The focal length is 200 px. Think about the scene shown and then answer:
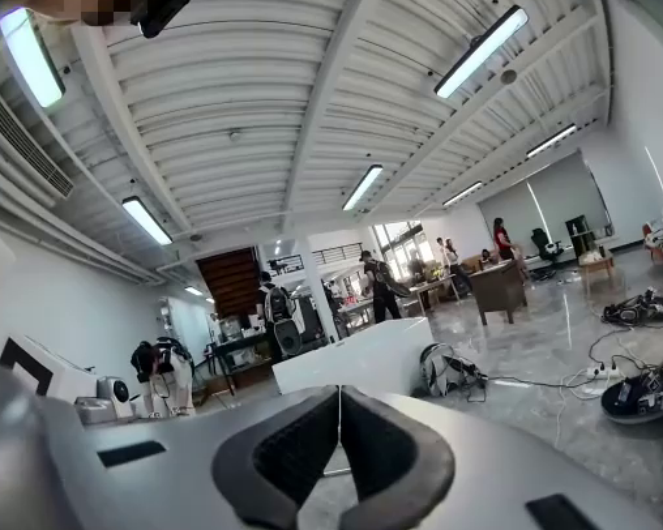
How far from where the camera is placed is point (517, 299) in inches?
82.76

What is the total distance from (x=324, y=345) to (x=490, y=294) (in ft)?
10.601

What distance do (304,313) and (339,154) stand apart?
3.213 m

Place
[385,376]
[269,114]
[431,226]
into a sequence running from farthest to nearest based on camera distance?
[431,226] → [269,114] → [385,376]

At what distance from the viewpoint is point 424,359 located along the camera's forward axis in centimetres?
137.9

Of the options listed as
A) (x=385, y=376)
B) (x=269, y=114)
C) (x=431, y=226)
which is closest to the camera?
(x=385, y=376)

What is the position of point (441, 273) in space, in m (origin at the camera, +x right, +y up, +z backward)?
(2.490, -0.150, -4.098)

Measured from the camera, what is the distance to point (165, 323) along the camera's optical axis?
3584 millimetres

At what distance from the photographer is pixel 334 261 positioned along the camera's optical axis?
4742 millimetres

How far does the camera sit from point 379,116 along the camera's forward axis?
2126 millimetres

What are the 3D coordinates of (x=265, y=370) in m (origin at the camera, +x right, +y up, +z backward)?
(-1.223, -1.882, -3.195)

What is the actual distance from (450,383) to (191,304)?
210.51 inches

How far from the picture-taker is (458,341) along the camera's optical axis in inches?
85.24

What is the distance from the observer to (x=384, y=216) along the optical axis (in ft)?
15.651

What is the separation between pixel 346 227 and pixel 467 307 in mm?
3230

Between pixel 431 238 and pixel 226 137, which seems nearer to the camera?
pixel 226 137

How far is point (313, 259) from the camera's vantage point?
4325 mm

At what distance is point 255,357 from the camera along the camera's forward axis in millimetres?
3301

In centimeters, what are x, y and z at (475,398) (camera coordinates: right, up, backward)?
(104.6, -94.3, -102.3)

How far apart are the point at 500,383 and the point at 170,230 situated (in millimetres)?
4486

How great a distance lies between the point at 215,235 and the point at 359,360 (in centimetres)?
368.0

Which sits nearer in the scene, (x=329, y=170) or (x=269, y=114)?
(x=269, y=114)

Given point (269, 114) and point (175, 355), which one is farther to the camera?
point (269, 114)
